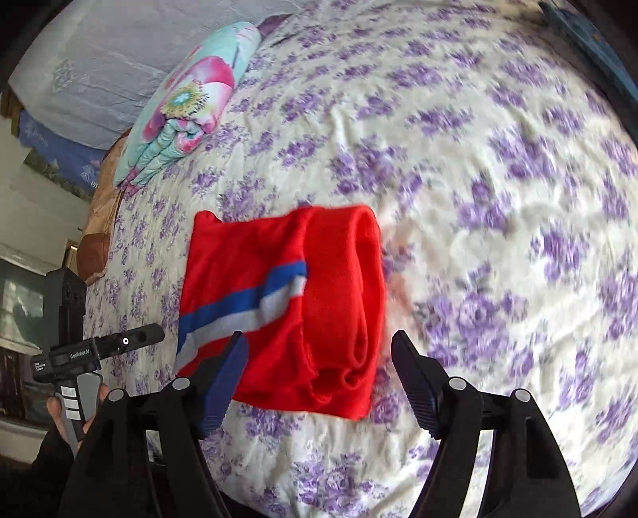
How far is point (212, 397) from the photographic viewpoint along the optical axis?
0.07 m

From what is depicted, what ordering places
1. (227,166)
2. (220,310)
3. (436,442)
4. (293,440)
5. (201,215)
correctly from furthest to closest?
(227,166) → (201,215) → (220,310) → (293,440) → (436,442)

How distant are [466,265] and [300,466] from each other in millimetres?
206

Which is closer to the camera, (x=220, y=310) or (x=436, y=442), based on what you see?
(x=436, y=442)

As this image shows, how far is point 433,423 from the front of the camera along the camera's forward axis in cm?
6.2

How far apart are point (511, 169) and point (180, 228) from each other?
402 mm

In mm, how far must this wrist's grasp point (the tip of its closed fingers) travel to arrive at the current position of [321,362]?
23

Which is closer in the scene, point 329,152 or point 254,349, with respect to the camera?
point 254,349

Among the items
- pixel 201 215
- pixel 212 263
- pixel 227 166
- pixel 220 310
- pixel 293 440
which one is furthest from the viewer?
pixel 227 166

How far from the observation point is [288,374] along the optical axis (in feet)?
0.50

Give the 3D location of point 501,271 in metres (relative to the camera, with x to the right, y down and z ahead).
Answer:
(0.125, 0.000, 0.135)

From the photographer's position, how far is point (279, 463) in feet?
0.55

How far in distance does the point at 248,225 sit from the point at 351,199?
0.09 metres

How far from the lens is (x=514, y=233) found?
0.443ft

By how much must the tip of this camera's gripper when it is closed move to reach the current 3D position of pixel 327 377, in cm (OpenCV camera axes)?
(0.4, 3.0, 1.3)

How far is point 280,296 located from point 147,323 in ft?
0.96

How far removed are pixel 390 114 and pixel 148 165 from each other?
0.53 metres

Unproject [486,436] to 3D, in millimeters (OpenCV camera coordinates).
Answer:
(110, 110, 105)

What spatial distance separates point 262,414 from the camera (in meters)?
0.19

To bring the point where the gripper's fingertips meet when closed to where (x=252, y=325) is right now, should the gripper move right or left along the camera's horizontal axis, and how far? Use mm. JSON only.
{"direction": "left", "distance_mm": 55}

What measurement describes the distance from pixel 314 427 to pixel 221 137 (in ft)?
1.40

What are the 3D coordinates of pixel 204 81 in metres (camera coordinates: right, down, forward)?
(-0.217, -0.354, 0.318)

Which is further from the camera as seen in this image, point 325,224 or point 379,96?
point 379,96

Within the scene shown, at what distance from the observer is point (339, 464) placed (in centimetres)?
14.6

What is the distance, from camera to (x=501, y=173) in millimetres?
148

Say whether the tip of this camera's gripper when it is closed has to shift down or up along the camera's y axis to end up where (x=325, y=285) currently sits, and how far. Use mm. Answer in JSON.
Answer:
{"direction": "up", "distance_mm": 28}

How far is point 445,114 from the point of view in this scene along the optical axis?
0.18 meters
